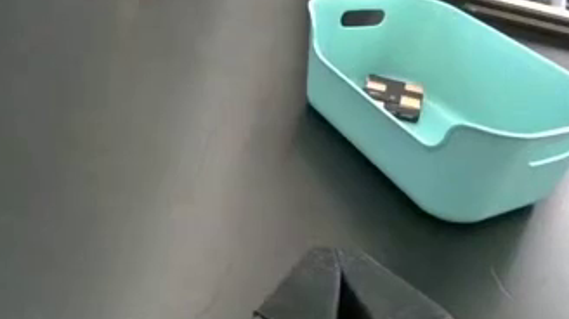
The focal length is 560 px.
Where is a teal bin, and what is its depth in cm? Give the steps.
Location: (514, 117)
Edges: (312, 31), (559, 179)
Apparent size = sqrt((559 - 312)^2 + (179 - 31)^2) = 288 px
Actual size ≈ 23.0 cm
Distance = focal length * actual size / apparent size = 560 * 23.0 / 288 = 44.7 cm
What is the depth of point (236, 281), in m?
0.309
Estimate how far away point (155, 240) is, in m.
0.324
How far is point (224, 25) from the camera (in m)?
0.614
